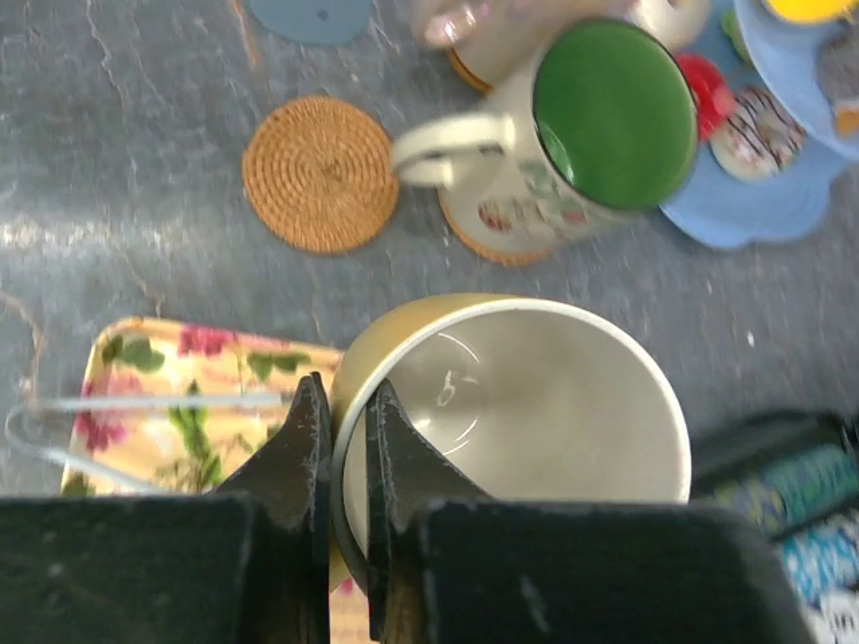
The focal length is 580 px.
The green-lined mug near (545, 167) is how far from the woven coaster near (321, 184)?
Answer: approx. 13.8 centimetres
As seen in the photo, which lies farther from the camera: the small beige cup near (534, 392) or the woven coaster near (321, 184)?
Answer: the woven coaster
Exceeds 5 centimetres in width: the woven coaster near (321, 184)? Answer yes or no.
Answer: yes
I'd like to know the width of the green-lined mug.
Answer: approx. 9.0 centimetres
